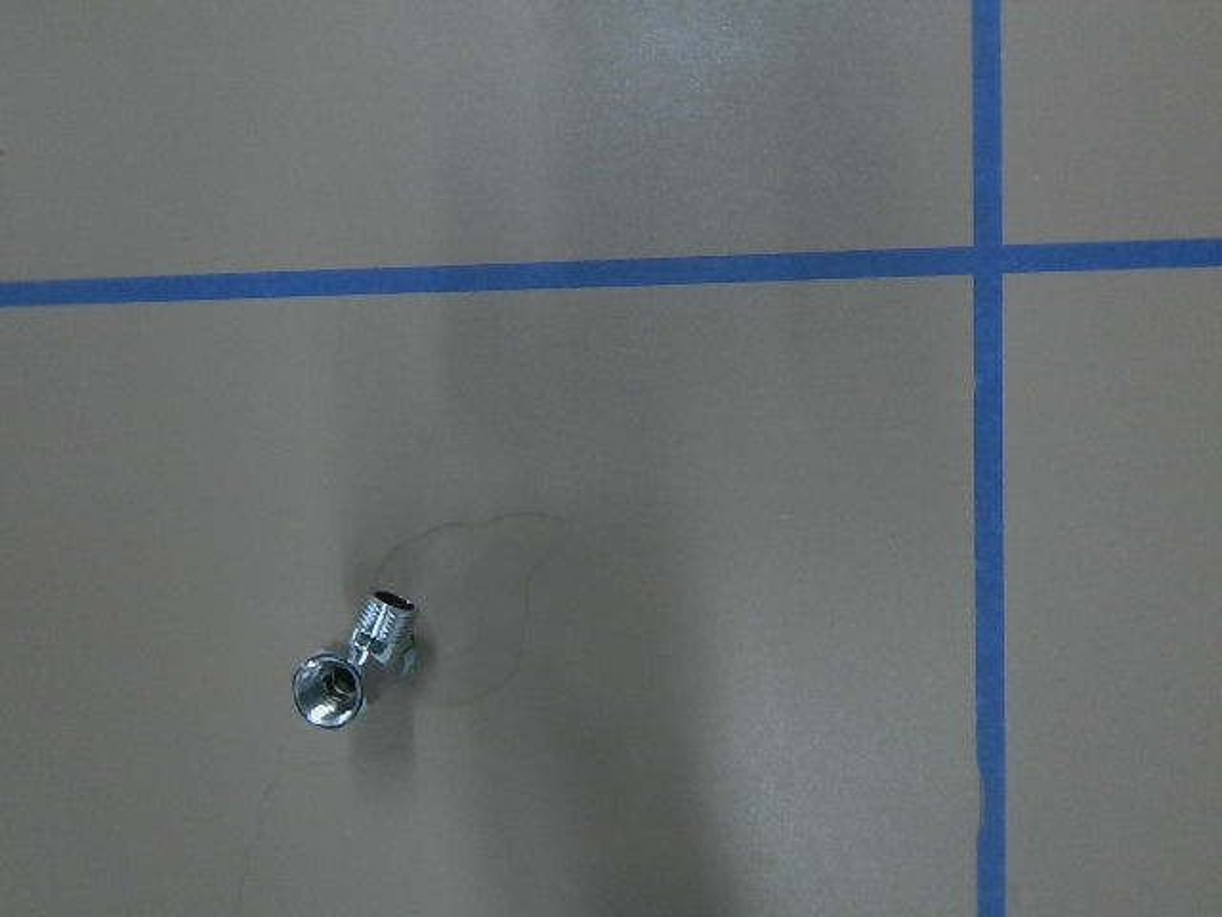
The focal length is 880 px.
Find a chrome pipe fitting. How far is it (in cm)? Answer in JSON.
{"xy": [337, 682], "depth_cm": 29.9}
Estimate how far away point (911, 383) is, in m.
0.32
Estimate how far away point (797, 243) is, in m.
0.33
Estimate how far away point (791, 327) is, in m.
0.33
